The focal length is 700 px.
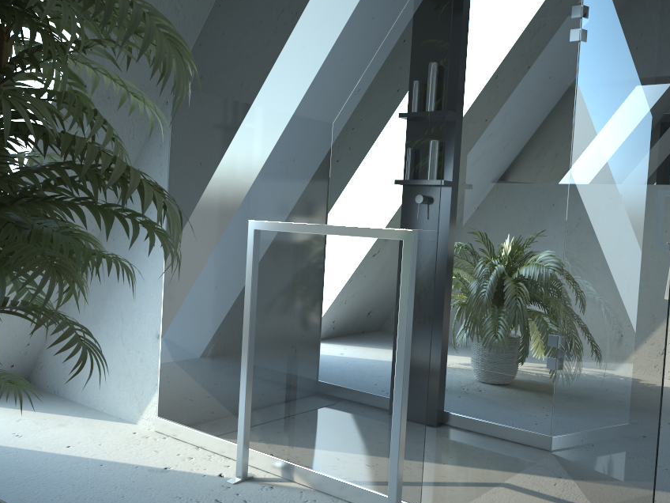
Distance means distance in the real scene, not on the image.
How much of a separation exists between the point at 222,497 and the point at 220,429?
41 cm

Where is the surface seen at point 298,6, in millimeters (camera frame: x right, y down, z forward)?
(-122, -811, 2329)

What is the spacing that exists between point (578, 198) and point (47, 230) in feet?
6.56

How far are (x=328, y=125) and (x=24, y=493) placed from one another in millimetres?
1464

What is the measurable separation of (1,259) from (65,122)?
150cm

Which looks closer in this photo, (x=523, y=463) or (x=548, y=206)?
(x=523, y=463)

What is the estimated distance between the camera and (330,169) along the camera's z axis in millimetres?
2241

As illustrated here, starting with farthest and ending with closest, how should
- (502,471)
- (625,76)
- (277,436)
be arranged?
(502,471) > (277,436) > (625,76)

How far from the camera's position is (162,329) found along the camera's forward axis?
277 centimetres

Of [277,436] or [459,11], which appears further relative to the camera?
[459,11]

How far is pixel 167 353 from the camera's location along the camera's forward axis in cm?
274

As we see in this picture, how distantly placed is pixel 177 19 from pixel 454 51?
119cm

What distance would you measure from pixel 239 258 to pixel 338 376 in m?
0.58

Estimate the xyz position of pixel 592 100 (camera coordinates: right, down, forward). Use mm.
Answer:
(933, -544, 2538)

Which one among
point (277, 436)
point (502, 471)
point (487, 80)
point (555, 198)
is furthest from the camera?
point (487, 80)

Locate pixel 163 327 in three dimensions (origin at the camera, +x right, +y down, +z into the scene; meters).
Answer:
(-0.67, 0.30, 2.76)

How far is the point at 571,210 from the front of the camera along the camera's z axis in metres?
2.73

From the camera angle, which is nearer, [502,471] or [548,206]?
[502,471]

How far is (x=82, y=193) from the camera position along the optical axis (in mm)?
2821

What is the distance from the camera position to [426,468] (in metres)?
2.54

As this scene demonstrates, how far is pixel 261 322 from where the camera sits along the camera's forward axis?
2.43 metres

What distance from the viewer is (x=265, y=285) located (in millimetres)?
2419

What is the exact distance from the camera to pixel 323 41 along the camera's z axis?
226 centimetres
